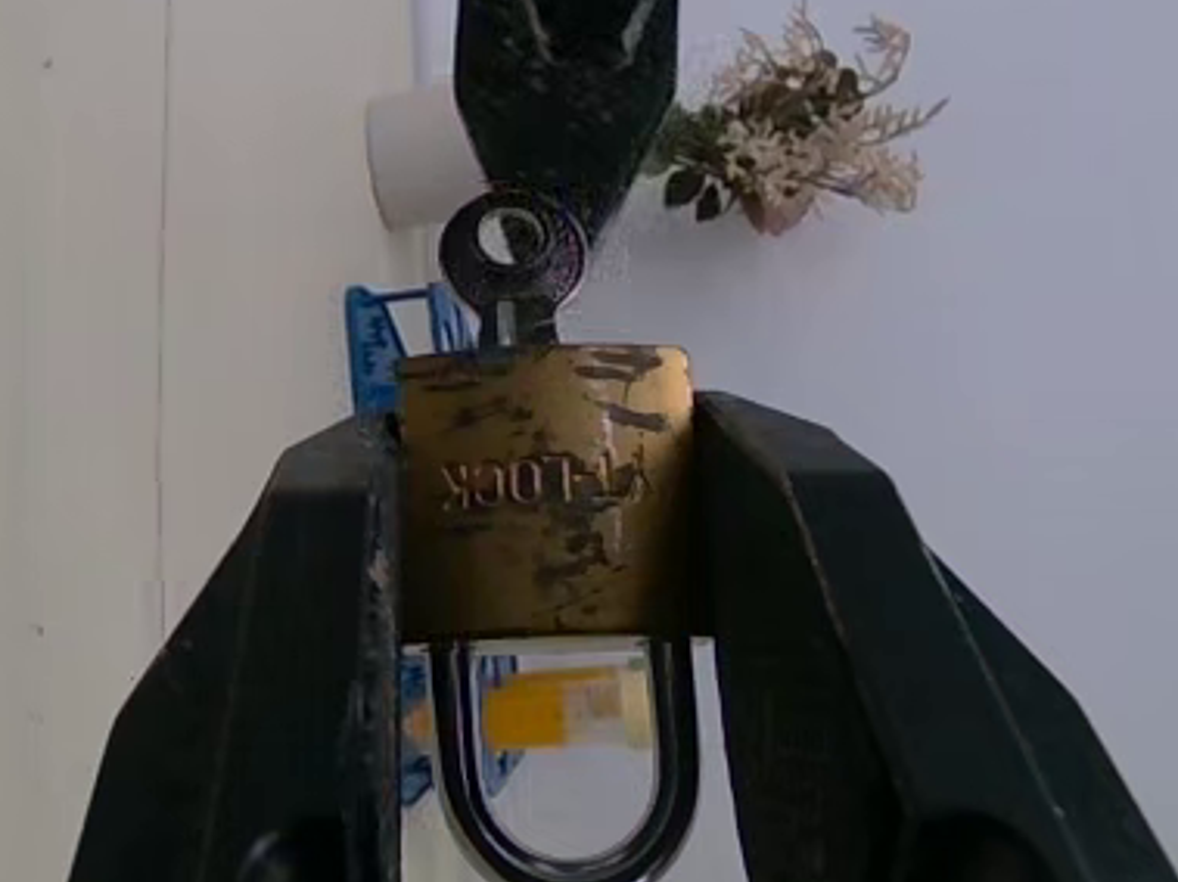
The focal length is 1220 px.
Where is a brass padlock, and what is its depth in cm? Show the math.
Position in the image: (545, 454)
Edges: (544, 346), (548, 634)
Size in pixels = sqrt((548 - 544)^2 + (634 - 346)^2) = 288 px
Actual size ≈ 2.2 cm
Distance = focal length * actual size / size in pixels = 1220 * 2.2 / 288 = 9.3 cm
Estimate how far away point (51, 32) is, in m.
0.317
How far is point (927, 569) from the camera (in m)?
0.070
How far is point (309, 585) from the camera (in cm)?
7.3
